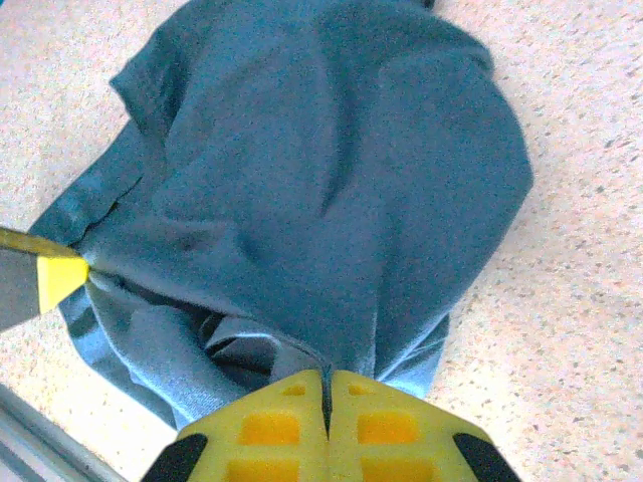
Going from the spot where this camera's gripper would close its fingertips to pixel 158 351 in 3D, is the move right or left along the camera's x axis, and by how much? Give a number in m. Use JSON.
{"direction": "left", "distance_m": 0.082}

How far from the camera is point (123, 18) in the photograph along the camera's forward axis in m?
0.428

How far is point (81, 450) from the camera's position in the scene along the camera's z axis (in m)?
0.283

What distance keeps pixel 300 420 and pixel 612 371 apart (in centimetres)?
21.2

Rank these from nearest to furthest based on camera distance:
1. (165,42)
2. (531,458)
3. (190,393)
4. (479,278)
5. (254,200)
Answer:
(190,393) → (531,458) → (479,278) → (254,200) → (165,42)

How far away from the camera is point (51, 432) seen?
29.4cm

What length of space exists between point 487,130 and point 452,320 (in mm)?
117

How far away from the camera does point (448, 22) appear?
0.266 meters

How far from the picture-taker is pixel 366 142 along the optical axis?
256 millimetres

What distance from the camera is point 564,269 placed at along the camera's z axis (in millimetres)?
228

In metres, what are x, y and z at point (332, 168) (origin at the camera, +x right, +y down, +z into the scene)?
(0.006, -0.049, 0.250)

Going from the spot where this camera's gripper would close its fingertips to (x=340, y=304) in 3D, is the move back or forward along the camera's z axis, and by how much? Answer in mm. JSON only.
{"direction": "forward", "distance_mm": 126}

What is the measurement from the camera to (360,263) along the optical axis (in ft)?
0.755

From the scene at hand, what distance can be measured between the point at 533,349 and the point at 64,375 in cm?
33.7

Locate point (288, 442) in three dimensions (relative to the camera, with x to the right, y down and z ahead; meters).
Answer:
(-0.006, 0.036, 0.072)

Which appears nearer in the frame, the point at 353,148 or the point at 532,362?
the point at 532,362

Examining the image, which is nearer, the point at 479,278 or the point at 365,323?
the point at 365,323

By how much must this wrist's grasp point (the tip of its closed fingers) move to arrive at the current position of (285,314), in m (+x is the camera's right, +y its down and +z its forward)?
(-0.021, 0.002, 0.115)

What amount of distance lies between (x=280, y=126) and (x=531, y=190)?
169mm

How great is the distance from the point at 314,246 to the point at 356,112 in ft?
0.308

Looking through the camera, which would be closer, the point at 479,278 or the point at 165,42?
the point at 479,278

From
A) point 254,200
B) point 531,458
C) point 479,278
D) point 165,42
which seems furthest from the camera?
point 165,42

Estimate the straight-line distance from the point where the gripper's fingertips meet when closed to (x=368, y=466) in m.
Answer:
0.036

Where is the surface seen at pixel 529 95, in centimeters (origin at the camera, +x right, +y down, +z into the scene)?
(14.2, -10.2, 26.7)

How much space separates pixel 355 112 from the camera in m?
0.260

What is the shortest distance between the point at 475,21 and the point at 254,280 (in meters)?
0.256

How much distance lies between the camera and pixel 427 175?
0.787 ft
